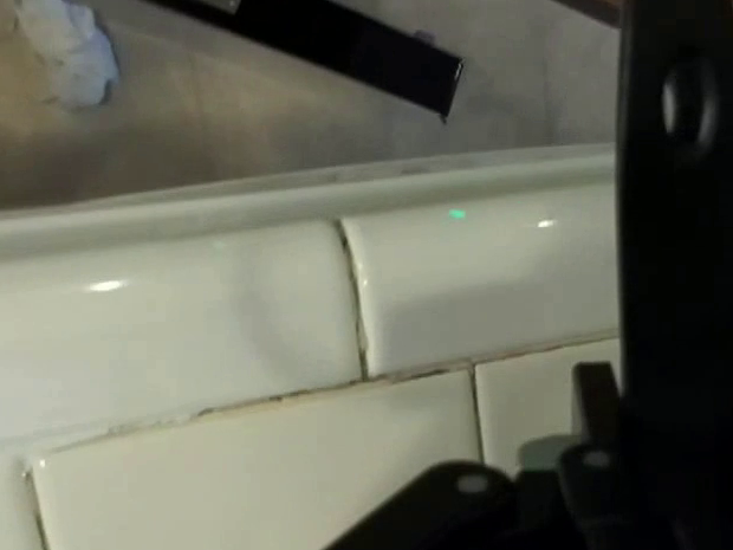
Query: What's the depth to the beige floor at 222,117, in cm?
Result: 113.5 centimeters
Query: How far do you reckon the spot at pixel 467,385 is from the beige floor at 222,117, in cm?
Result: 94.7 centimeters
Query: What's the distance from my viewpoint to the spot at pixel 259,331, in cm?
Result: 22.3 centimeters
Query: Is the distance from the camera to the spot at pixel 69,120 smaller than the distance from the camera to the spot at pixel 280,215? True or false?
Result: false
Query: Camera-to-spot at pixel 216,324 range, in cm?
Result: 22.1 centimeters
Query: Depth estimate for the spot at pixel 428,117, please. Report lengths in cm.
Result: 117.9 centimeters
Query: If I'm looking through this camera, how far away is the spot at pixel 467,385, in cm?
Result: 23.7 centimeters
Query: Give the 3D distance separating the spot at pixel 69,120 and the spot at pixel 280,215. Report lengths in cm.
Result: 92.9 centimeters
